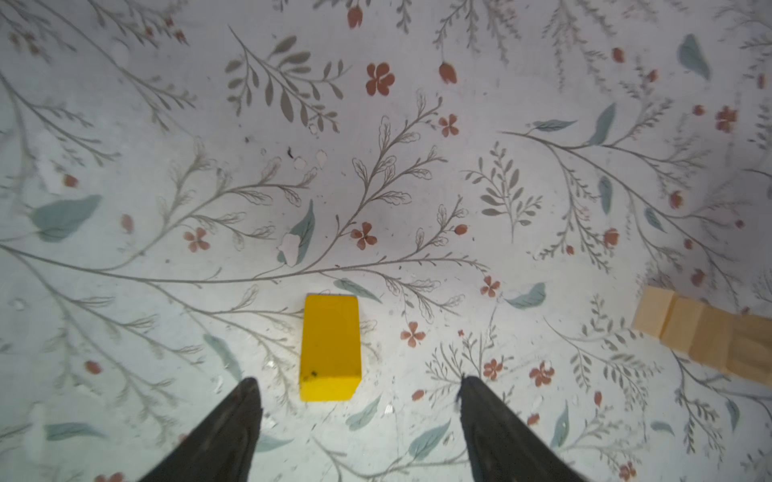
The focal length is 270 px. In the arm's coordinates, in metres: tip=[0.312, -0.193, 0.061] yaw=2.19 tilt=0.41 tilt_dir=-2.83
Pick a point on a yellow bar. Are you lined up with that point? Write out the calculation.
Yellow bar: pixel (330, 346)
Where the gripper would land: (351, 340)
Offset right in the image ~ -0.011 m
Offset up in the image ~ -0.001 m
Image right, in the arm's axes = (cos(yaw), sin(yaw)) = (cos(2.19), sin(2.19)) = (-0.580, 0.814)
Image up, in the arm's axes = (-sin(yaw), cos(yaw)) = (-0.814, -0.580)
Move = offset right * image right + offset up * image up = -0.011 * (-0.580, 0.814) + (-0.001) * (-0.814, -0.580) = (0.007, -0.008) m
Goal = tip + move = (0.312, -0.193) + (0.007, -0.008) = (0.319, -0.201) m
Distance to move = sqrt(0.007**2 + (-0.008)**2) = 0.011 m
Lined up (within 0.02 m)? 0.011 < 0.02, so yes
